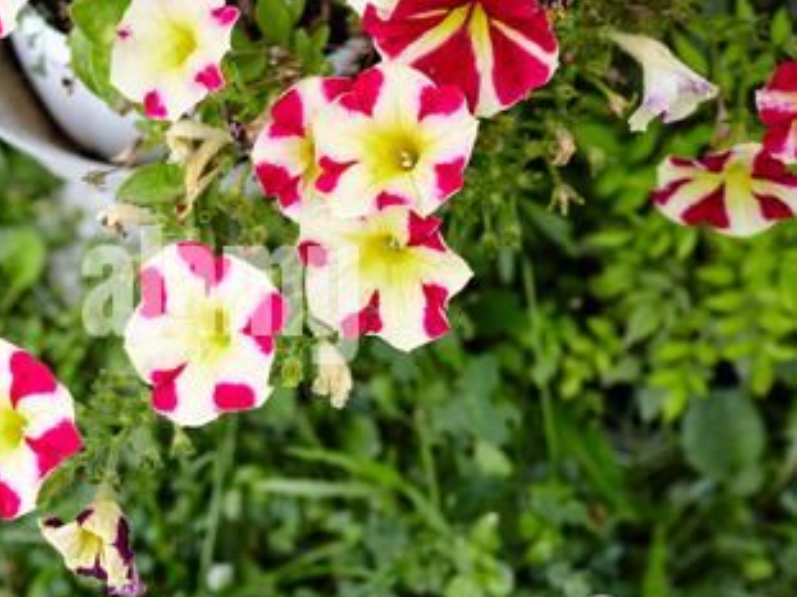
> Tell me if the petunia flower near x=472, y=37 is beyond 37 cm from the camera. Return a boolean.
true
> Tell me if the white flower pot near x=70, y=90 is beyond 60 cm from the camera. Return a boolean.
true
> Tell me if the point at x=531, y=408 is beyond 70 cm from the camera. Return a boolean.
true
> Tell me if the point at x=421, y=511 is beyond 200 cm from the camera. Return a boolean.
false
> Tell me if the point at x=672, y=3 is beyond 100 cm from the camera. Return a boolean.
false
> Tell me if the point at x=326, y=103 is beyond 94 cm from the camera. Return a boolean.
false
